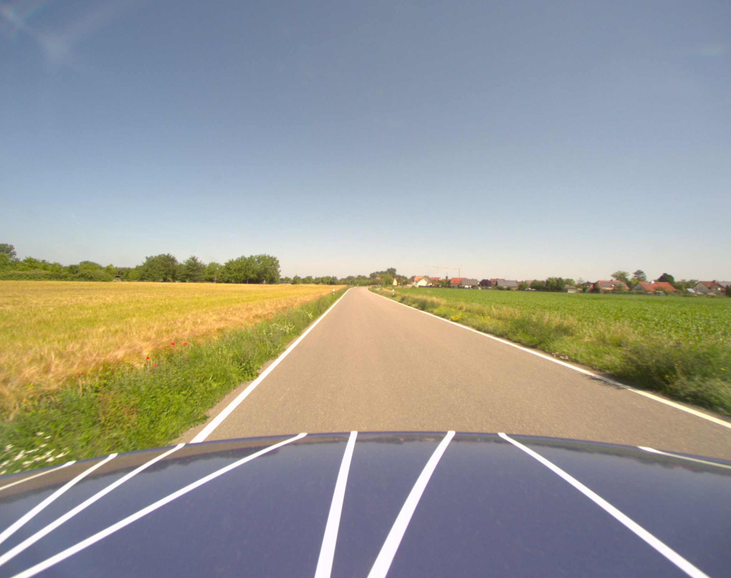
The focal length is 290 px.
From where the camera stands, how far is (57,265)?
7537cm

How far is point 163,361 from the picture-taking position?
5.18 m

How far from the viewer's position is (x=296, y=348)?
802 cm

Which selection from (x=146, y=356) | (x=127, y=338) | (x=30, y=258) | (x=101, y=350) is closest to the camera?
(x=146, y=356)

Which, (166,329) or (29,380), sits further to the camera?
(166,329)

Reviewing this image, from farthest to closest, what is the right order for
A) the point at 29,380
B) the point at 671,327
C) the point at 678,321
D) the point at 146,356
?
the point at 678,321, the point at 671,327, the point at 146,356, the point at 29,380

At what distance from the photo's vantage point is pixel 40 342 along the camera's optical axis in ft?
22.9

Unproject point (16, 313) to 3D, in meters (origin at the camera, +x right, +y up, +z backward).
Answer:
(-14.91, -1.06, -11.72)

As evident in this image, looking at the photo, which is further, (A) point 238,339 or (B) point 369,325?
(B) point 369,325

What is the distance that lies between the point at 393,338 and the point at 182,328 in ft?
22.1

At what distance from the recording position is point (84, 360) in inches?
198

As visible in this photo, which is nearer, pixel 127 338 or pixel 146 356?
pixel 146 356

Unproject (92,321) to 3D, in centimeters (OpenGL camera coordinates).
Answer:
(-1063, -127, -1077)

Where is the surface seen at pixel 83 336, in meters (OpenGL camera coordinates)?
(-7.62, -1.27, -7.48)

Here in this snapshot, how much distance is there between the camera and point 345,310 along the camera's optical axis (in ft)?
61.2

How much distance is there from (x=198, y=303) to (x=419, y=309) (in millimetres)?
15462

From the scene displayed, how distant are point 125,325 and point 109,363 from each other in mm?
6867

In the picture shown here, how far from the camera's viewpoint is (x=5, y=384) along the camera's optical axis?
3777 mm

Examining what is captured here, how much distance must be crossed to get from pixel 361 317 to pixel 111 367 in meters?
10.6

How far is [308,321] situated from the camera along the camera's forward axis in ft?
37.5

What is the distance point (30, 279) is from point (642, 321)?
108 m

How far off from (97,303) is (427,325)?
1935 centimetres

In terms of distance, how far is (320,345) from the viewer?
8.00 m
